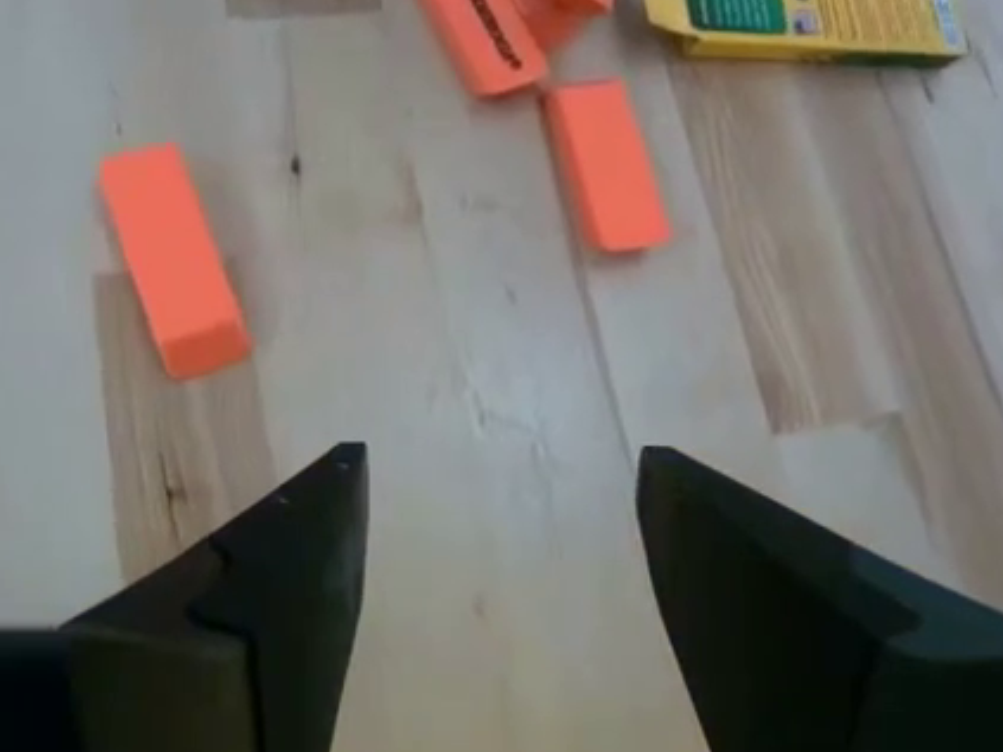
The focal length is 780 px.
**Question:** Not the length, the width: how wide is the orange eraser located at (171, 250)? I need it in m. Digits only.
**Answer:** 0.021

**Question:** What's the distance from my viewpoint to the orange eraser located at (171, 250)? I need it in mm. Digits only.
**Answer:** 192

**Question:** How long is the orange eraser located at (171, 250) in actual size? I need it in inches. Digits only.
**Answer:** 2.3

